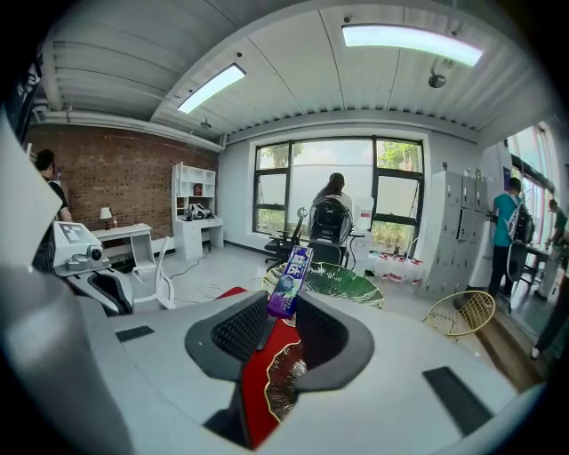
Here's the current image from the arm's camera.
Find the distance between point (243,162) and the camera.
3.0 meters
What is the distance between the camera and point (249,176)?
3.1 meters
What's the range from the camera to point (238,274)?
2.2 meters
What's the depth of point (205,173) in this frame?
2.9 meters
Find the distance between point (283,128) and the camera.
2.4 meters
